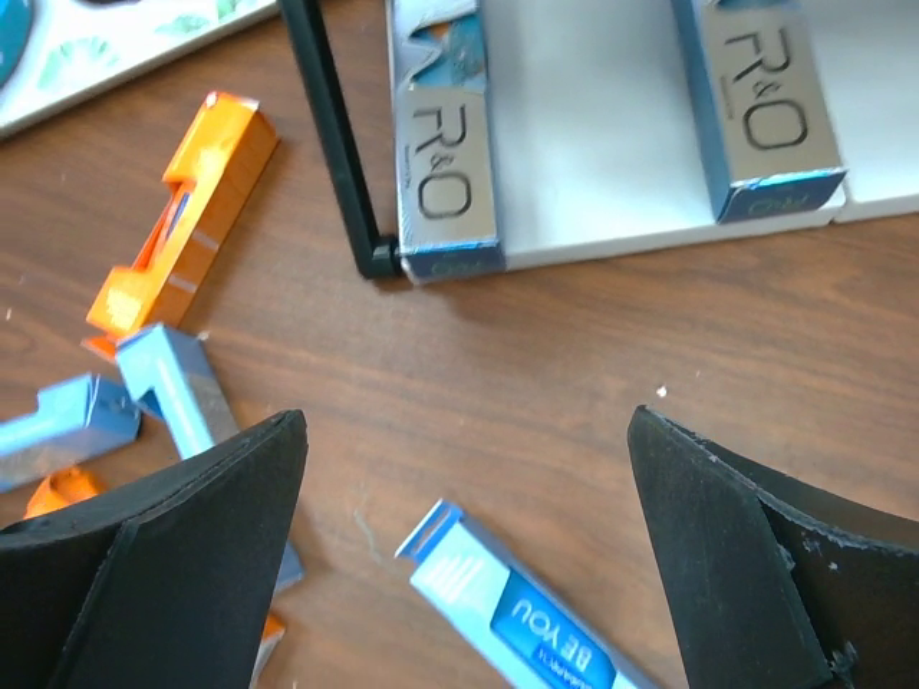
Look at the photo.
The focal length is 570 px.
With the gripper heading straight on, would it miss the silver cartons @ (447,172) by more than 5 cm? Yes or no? No
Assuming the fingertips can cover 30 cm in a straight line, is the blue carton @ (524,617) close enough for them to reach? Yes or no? Yes
